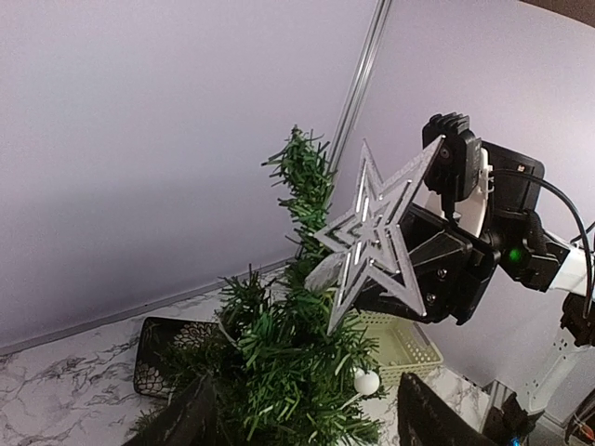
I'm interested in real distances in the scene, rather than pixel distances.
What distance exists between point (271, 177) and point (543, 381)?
2.449 ft

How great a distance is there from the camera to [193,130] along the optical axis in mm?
548

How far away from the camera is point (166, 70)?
0.45 meters

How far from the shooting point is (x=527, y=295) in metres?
0.63

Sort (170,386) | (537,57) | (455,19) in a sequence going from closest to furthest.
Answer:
(170,386), (537,57), (455,19)

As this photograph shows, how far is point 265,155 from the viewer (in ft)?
2.36

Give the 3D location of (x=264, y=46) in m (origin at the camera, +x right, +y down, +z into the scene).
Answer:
(-0.079, -0.369, 0.559)

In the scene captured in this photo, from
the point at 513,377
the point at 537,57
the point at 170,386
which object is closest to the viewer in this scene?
the point at 170,386

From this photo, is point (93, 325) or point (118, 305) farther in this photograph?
point (118, 305)

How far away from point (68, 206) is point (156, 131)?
0.20 metres

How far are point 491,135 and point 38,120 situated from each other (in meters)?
0.89

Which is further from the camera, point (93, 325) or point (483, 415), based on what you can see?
point (483, 415)

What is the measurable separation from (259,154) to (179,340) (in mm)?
443

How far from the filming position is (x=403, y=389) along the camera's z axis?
86 mm

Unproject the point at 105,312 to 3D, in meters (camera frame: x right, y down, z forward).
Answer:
(-0.427, 0.180, 0.569)

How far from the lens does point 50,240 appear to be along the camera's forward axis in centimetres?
41.8

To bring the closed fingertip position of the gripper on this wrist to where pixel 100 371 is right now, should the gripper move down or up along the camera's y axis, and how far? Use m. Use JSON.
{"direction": "down", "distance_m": 0.201}

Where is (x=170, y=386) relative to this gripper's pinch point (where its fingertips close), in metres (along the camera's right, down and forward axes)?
(-0.231, 0.220, 0.370)

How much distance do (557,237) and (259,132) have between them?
23.58 inches

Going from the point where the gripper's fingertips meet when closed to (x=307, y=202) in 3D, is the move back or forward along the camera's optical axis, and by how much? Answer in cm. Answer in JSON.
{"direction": "forward", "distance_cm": 8.7}

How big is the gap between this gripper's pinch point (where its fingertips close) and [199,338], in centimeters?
56.3

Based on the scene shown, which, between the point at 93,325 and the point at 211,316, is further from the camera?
the point at 211,316

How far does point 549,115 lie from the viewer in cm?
53.1

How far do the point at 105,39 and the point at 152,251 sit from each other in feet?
1.38

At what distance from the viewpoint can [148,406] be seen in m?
0.42

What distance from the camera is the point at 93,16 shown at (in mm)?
310

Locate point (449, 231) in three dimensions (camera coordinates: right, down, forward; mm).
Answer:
(106, 2, 210)
